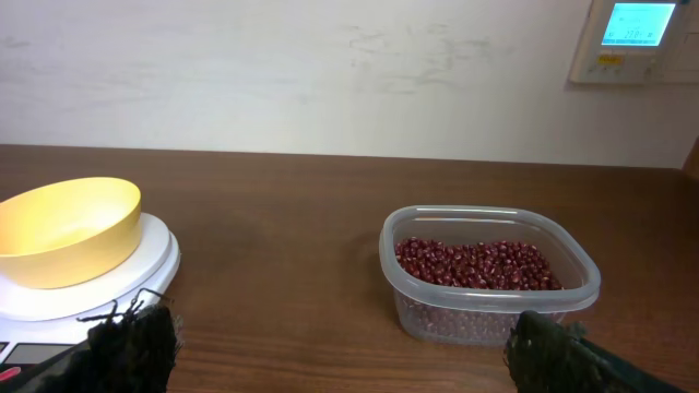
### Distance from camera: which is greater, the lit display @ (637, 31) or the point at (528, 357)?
the lit display @ (637, 31)

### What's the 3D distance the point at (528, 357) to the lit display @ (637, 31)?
approximately 63cm

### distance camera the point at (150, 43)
approximately 55cm

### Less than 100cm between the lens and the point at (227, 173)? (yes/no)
yes

